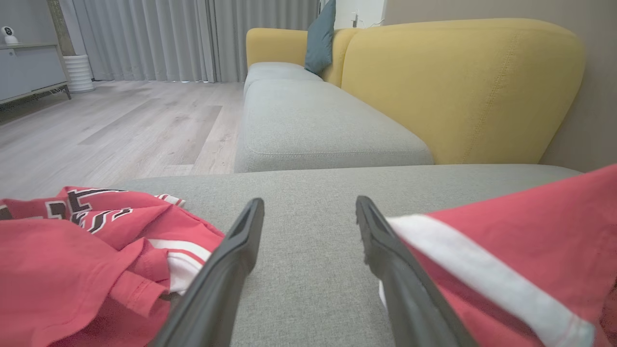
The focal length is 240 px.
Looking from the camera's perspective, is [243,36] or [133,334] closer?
[133,334]

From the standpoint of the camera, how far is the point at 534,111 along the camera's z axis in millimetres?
575

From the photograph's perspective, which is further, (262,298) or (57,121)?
(57,121)

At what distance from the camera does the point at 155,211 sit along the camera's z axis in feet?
0.777

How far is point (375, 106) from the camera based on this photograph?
3.598 feet

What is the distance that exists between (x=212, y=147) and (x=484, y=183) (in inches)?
52.82

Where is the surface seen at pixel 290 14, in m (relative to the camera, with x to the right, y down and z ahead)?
(-0.238, -2.314, 3.159)

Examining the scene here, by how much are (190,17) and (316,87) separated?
2787mm

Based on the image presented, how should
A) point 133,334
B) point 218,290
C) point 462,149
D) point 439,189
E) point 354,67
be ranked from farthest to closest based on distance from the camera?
point 354,67
point 462,149
point 439,189
point 133,334
point 218,290

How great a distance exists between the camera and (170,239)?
0.230 metres

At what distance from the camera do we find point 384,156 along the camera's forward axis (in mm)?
634

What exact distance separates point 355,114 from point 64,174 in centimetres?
132.3

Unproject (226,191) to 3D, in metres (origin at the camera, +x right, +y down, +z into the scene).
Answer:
(-0.123, 0.011, 0.357)

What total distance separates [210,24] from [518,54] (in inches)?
139.15

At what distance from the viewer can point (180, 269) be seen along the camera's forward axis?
0.204 m

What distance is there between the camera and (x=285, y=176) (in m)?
0.417

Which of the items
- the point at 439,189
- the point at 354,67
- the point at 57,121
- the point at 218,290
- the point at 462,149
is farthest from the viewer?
the point at 57,121

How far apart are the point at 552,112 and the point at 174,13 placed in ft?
12.412

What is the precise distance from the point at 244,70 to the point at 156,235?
3649 millimetres

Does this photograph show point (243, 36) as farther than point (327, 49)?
Yes

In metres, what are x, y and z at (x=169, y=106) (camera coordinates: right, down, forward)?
(-1.256, -0.704, 2.112)

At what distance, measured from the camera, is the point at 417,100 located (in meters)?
0.802

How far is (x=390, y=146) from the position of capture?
2.124ft
